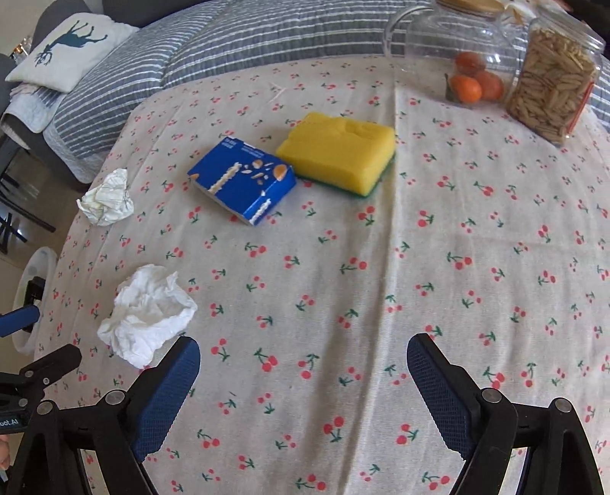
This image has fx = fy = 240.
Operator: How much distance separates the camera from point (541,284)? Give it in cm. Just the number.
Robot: 15.4
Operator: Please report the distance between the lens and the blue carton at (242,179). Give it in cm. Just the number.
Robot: 21.8
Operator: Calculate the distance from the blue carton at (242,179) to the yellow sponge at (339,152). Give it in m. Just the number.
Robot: 0.081
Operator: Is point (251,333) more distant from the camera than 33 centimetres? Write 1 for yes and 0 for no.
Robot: 0
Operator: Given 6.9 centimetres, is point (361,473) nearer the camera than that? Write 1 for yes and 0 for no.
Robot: 0
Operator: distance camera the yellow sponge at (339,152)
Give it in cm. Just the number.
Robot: 19.9
